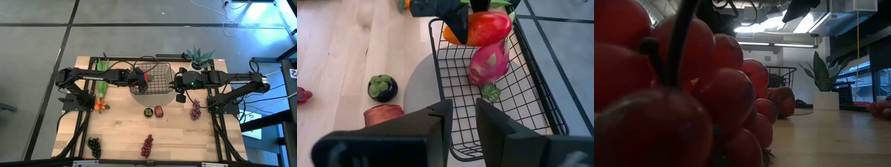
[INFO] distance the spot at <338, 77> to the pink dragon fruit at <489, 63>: 36.3 cm
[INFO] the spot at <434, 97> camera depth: 38.0 cm
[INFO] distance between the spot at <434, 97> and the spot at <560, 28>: 259.0 cm
